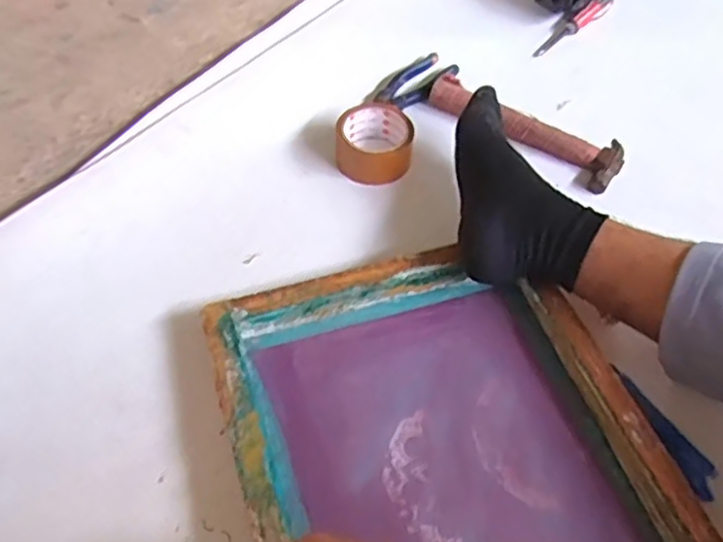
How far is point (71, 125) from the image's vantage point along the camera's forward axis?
34.09 inches

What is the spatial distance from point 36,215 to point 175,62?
0.356 meters

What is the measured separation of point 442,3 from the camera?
100.4cm

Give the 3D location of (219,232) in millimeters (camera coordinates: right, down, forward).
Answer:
(-165, -45, 758)

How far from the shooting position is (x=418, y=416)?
622 mm

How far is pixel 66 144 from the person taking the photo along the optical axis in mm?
855

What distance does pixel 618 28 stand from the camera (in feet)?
3.135

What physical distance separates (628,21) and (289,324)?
690 mm

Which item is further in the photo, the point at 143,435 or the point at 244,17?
the point at 244,17

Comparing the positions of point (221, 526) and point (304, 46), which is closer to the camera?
point (221, 526)

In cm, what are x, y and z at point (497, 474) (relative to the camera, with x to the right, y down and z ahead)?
(12.2, 18.3, 58.7)

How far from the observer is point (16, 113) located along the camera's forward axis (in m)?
0.907

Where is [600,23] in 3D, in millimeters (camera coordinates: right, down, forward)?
(351, -363, 958)

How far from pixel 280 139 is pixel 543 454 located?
49.2 centimetres

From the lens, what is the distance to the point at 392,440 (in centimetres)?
60.8

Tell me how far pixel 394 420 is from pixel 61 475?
304 millimetres

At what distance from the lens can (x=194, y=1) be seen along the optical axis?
3.470 feet

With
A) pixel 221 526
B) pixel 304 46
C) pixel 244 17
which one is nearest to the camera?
pixel 221 526

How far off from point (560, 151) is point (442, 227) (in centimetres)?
18.4

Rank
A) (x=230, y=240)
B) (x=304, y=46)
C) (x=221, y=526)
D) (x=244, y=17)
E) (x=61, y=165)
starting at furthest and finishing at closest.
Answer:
(x=244, y=17), (x=304, y=46), (x=61, y=165), (x=230, y=240), (x=221, y=526)

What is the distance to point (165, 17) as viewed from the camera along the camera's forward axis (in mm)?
1032

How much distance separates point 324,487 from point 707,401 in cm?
36.7

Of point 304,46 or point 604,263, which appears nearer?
point 604,263
